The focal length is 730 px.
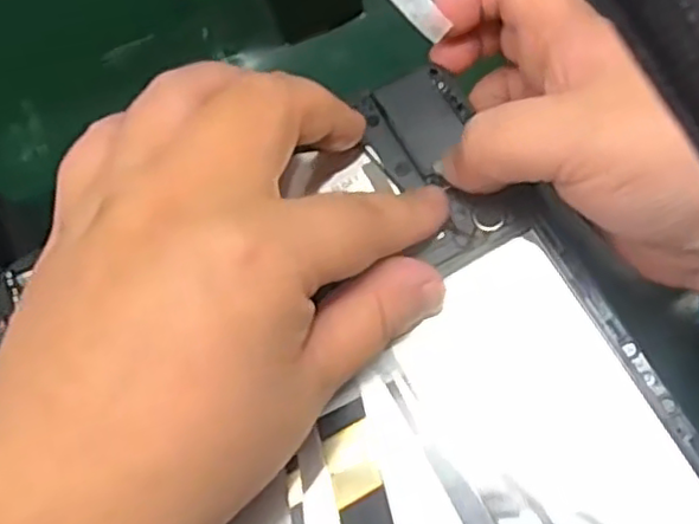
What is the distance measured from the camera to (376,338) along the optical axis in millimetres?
193

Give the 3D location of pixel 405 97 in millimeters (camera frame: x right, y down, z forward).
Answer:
(19, -54, 230)

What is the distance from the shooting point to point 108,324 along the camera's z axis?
16.4cm

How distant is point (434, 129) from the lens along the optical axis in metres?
0.23

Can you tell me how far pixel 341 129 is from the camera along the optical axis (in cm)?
21.1

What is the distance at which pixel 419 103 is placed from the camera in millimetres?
229

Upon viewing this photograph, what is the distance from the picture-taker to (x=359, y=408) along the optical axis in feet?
0.67

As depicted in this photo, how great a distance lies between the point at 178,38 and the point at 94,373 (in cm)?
22.8

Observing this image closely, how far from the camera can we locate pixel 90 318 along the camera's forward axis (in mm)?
166

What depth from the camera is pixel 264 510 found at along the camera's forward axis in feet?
0.66

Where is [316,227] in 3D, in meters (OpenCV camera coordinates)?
(-0.006, -0.009, 0.171)

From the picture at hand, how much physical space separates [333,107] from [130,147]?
5.5cm

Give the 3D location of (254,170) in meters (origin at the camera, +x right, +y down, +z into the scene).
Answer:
(-0.022, -0.023, 0.179)

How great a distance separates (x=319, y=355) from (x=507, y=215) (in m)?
0.07

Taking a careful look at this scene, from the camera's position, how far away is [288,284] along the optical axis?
0.16m

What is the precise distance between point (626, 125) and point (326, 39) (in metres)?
0.19
